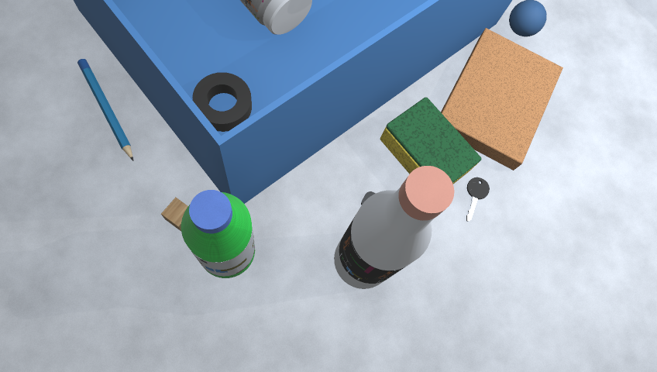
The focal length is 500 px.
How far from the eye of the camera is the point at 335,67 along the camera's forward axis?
391 mm

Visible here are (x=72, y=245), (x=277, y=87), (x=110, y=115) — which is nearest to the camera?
(x=72, y=245)

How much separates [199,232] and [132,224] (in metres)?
0.16

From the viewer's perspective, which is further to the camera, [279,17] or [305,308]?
[279,17]

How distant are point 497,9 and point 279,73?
0.860 feet

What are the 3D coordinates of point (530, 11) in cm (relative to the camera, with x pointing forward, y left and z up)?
(59.4, -23.8, 20.6)

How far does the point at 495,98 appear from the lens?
0.57 meters

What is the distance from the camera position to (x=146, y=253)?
496 mm

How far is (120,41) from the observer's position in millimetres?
451

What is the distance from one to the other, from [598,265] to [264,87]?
16.32 inches

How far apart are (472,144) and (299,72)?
21.3 cm

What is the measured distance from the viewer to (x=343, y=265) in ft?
1.54

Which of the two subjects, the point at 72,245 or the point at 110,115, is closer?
the point at 72,245

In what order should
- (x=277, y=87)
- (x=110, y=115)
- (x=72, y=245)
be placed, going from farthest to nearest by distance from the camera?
(x=277, y=87) > (x=110, y=115) > (x=72, y=245)

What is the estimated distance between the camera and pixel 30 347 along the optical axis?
45.8 centimetres

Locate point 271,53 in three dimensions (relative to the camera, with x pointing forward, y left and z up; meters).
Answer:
(0.581, 0.066, 0.152)

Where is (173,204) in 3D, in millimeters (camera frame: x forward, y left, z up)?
(493, 152, -19)

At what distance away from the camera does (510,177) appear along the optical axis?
56.7cm

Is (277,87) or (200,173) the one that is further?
(277,87)

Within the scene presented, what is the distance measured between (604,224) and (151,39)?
549mm

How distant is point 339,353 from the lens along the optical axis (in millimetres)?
486

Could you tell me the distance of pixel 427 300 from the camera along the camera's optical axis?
0.51 m

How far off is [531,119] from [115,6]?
0.44 metres
